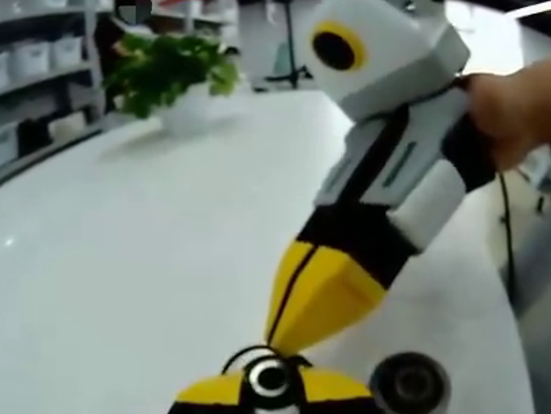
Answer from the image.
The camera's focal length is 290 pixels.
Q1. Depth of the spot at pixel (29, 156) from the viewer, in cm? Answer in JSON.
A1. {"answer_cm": 145.7}

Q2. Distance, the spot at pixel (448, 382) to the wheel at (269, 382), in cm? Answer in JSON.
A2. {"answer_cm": 8.7}

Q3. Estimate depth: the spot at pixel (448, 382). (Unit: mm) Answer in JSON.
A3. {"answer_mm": 99}

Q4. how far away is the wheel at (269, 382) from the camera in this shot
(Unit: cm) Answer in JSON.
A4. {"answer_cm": 11.4}

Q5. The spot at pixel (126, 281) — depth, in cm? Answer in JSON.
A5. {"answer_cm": 20.8}

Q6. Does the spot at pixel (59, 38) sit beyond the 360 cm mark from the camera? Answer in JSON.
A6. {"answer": false}

